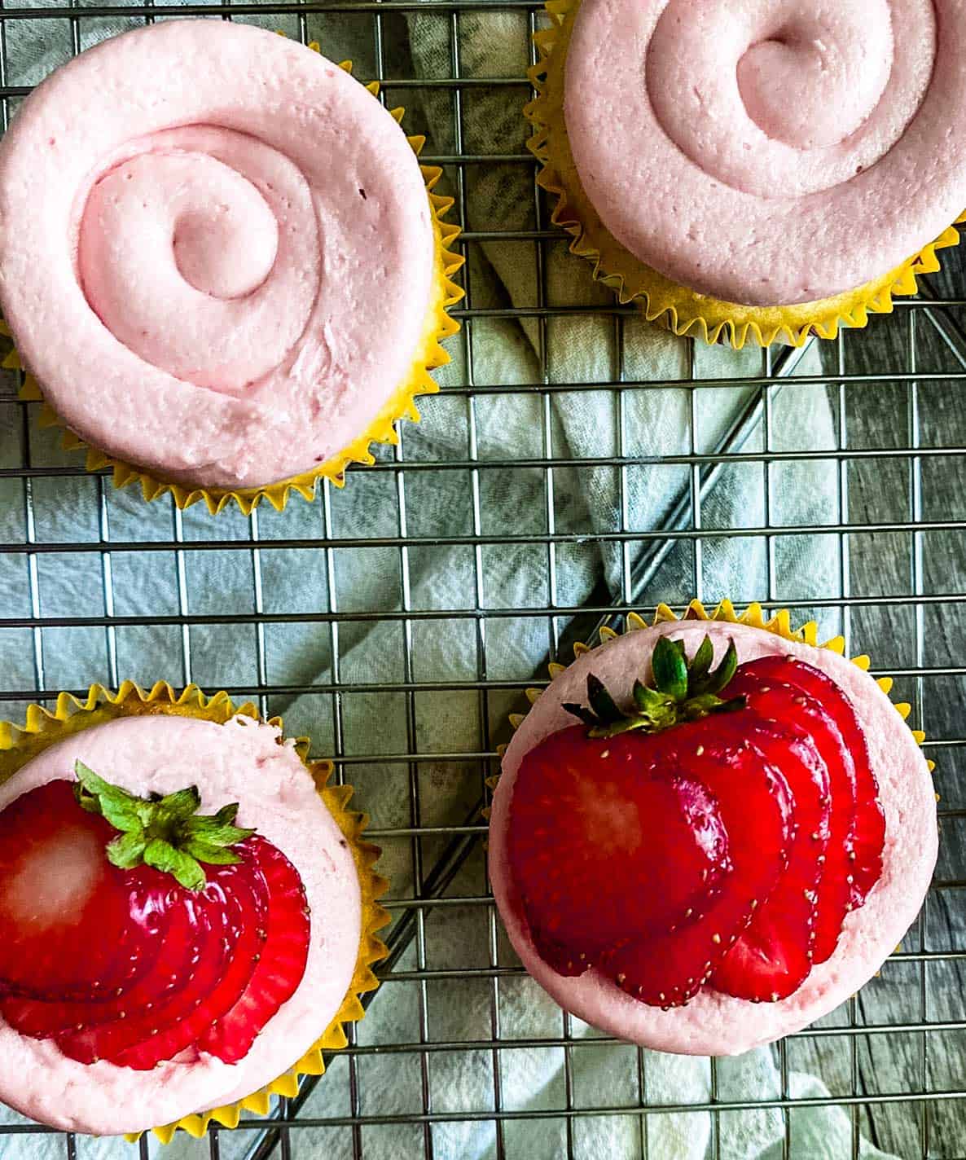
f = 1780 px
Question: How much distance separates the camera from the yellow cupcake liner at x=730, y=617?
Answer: 29.8 cm.

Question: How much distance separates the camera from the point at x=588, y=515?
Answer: 32.5 cm.

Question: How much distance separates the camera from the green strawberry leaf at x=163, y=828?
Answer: 26.4 cm.

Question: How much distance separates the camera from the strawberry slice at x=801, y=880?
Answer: 26.6 cm.

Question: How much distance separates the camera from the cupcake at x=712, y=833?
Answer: 25.9 cm.

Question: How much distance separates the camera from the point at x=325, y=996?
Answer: 28.0 cm.

